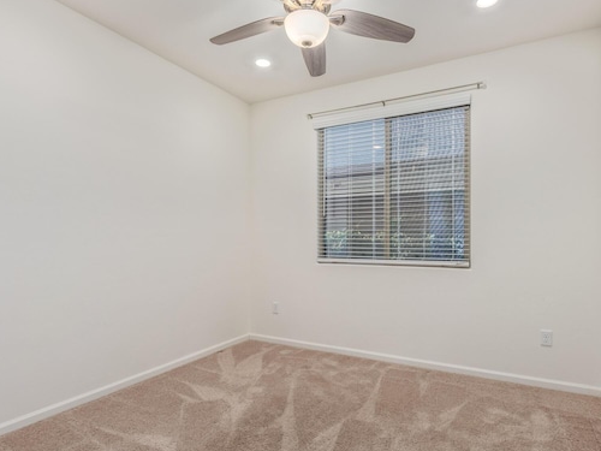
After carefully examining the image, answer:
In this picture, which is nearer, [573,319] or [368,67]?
[573,319]

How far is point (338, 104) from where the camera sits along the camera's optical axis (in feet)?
11.7

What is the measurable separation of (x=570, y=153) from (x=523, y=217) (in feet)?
1.78

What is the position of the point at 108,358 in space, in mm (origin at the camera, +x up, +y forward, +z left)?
(-969, 2630, 1383)

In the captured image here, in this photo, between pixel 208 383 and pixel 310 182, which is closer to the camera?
pixel 208 383

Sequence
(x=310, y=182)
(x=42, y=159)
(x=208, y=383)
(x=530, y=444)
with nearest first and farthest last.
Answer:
(x=530, y=444) < (x=42, y=159) < (x=208, y=383) < (x=310, y=182)

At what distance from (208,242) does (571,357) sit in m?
3.12

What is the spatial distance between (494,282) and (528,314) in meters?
0.33

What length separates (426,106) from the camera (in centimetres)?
310

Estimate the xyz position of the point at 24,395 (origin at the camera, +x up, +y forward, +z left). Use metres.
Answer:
(-1.01, 2.18, 1.64)

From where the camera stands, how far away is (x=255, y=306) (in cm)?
397

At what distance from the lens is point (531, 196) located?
8.78ft

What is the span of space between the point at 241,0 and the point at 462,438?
2.90 metres

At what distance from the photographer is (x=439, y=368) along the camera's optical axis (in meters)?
2.97

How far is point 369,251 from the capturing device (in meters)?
3.39

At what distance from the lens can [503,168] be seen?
2787 mm

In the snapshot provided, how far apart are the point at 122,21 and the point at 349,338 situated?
3137 millimetres

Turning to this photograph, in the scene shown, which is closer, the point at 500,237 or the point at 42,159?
the point at 42,159

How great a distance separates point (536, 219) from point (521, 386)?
1.26 metres

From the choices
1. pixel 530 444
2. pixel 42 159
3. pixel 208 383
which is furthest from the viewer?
pixel 208 383

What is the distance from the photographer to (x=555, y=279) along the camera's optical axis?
2.58 metres

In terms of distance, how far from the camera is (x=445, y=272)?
117 inches

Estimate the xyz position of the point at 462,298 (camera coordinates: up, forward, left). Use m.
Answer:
(-0.61, 2.91, -1.34)
